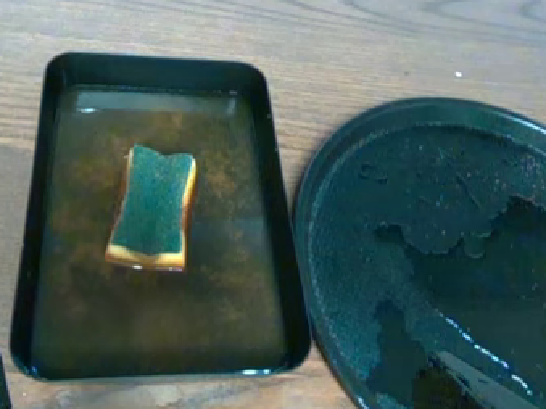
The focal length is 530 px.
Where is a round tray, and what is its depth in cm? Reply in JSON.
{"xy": [530, 289], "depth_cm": 42.1}
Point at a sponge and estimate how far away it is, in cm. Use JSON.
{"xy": [155, 205], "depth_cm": 38.4}
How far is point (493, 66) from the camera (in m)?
0.569
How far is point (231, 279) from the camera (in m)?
0.385
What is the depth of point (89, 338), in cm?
34.5
